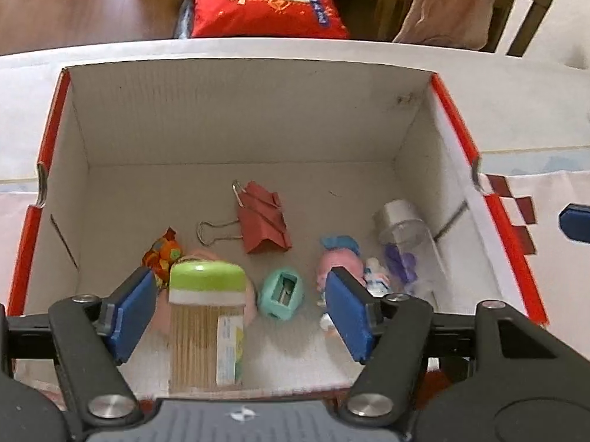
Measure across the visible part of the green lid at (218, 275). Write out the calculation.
Real size ≈ 4.3 cm
Edge pixels: (170, 274), (245, 277)
Size in the image = √((245 - 170)² + (277 - 274)²) = 75 px
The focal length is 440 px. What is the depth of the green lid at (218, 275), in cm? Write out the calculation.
Depth = focal length × real size / size in the image = 440 × 4.3 / 75 = 25.2 cm
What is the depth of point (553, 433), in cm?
4.3
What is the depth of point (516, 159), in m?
0.415
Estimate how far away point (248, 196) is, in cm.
33.2
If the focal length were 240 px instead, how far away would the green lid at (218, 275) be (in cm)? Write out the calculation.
Depth = focal length × real size / size in the image = 240 × 4.3 / 75 = 13.8 cm
